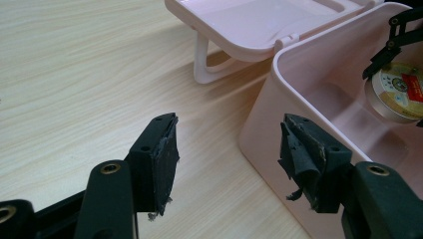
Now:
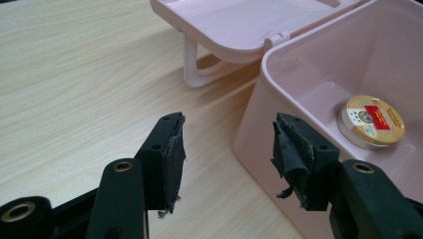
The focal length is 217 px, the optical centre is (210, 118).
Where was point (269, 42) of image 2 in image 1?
[280, 43]
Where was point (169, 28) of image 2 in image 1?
[179, 24]
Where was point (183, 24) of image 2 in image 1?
[196, 22]
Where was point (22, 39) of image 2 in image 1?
[36, 29]
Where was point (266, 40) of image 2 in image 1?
[277, 41]
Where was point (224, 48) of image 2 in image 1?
[237, 47]
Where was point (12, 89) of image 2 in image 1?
[27, 77]
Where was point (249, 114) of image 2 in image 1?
[257, 110]
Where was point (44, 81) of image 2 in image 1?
[57, 71]
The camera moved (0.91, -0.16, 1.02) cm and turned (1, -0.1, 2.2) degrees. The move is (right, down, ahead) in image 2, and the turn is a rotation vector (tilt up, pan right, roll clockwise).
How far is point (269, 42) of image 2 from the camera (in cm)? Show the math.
Same point in image 1: (280, 43)
Lens distortion: small
With the camera's turn undone = (280, 43) rotated by (-1, 0.1, -2.2) degrees = (277, 45)
Parallax in x = 277 - 269 = 8 px, too small to triangulate
Estimated depth ~ 15.7 cm
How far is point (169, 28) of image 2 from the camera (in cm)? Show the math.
Same point in image 1: (179, 24)
Lens distortion: small
With the camera's turn undone = (179, 24) rotated by (-1, 0.1, -2.2) degrees = (176, 30)
Parallax in x = 176 - 169 = 7 px, too small to triangulate
Estimated depth ~ 35.4 cm
